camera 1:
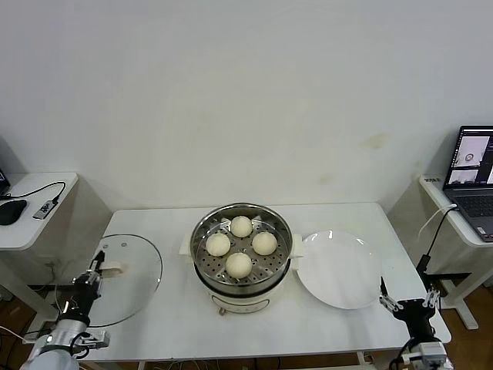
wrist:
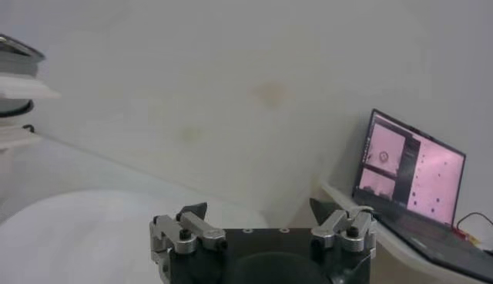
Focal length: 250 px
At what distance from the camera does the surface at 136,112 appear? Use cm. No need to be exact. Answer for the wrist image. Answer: 64 centimetres
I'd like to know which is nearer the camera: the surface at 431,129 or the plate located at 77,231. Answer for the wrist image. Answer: the plate located at 77,231
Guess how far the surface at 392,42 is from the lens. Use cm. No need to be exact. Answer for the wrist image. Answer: 70 centimetres
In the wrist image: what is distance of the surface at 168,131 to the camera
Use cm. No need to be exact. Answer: 66 centimetres
